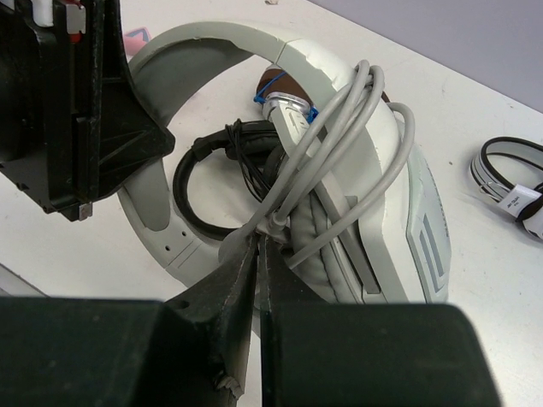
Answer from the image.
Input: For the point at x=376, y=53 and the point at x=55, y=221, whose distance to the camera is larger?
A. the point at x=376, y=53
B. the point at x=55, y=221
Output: A
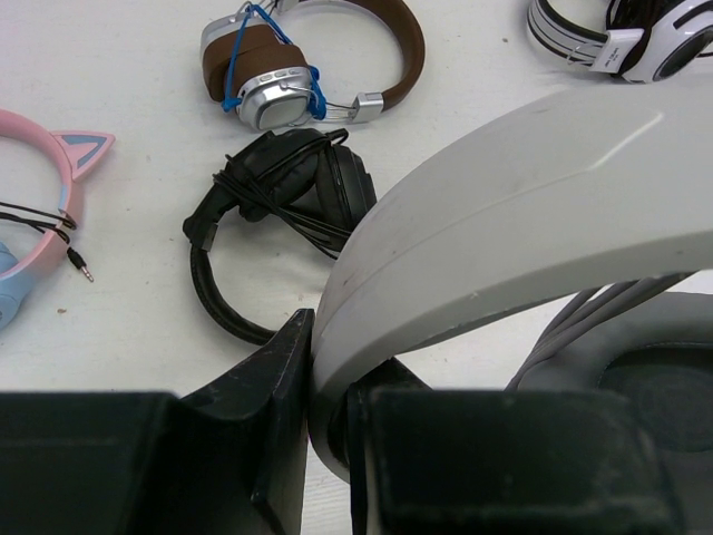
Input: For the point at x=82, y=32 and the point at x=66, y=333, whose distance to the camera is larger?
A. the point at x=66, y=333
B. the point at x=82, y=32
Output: B
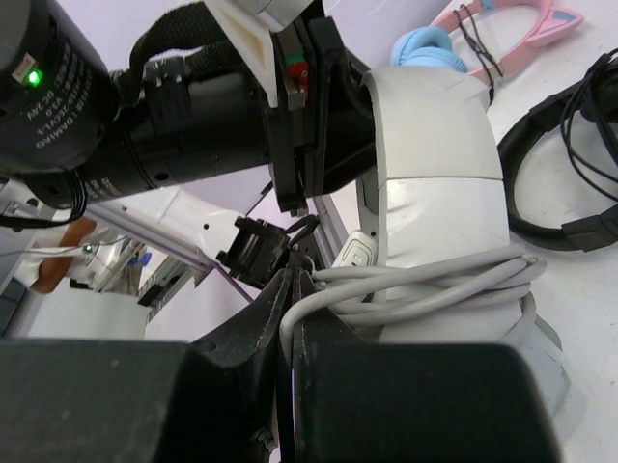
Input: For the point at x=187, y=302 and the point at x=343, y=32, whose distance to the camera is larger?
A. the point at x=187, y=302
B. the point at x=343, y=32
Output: A
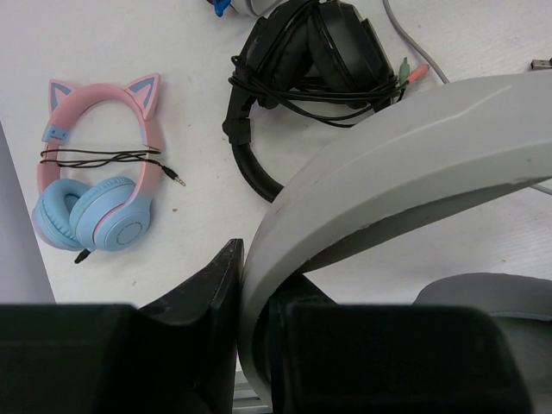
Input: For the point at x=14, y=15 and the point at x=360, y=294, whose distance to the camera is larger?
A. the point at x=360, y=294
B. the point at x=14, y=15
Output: B
